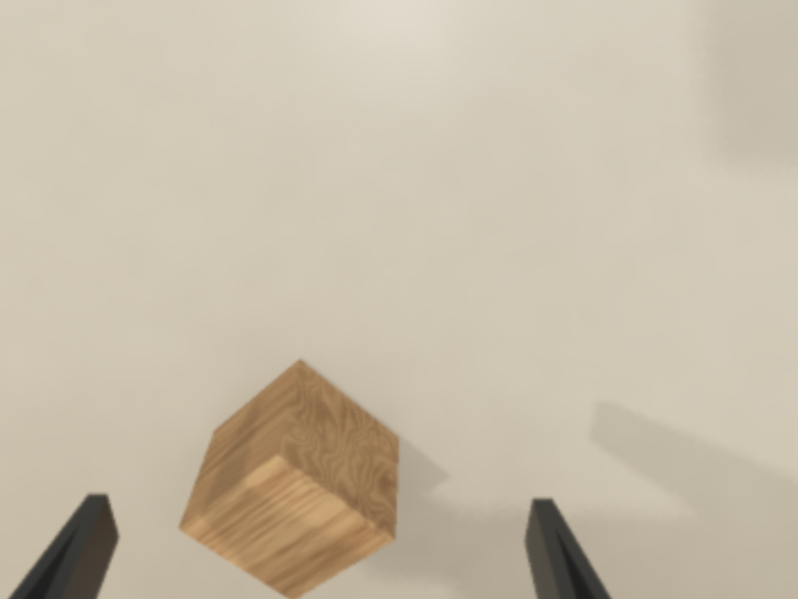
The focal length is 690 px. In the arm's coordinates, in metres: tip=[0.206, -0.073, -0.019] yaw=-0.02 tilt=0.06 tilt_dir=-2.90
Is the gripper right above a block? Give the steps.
Block: at (295, 484)
Where the gripper would land: (346, 347)
Offset right in the image: about -0.010 m
Offset up in the image: about -0.012 m
Image right, in the arm's axes = (cos(yaw), sin(yaw)) = (cos(-0.02), sin(-0.02)) = (1.000, -0.020)
Image up, in the arm's axes = (-sin(yaw), cos(yaw)) = (0.020, 1.000)
Move = offset right * image right + offset up * image up = -0.010 * (1.000, -0.020) + (-0.012) * (0.020, 1.000) = (-0.010, -0.012) m
Target = tip + move = (0.206, -0.073) + (-0.010, -0.012) = (0.196, -0.085) m
Distance to move = sqrt((-0.010)^2 + (-0.012)^2) = 0.016 m
Lined up (within 0.02 m)? 0.016 < 0.02, so yes
